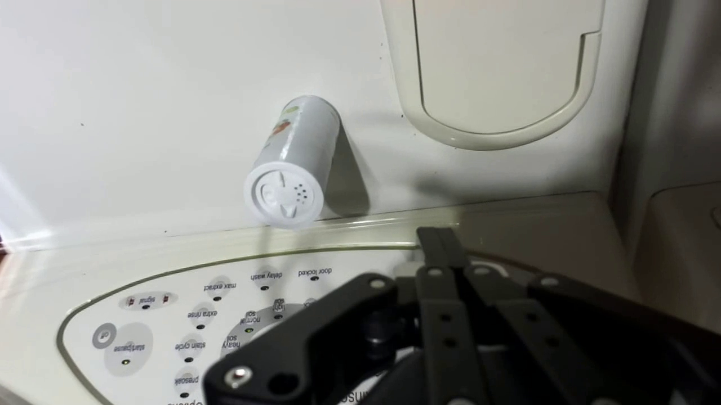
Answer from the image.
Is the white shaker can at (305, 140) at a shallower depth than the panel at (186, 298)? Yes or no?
yes
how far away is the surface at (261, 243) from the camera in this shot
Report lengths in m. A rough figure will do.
0.32 metres from the camera.
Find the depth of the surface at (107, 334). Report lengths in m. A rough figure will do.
Maybe 0.30 metres.
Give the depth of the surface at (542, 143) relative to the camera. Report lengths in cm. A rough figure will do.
That's 28 centimetres.
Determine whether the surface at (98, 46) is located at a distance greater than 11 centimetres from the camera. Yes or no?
yes
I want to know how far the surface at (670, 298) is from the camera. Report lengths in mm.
Its depth is about 292 millimetres.
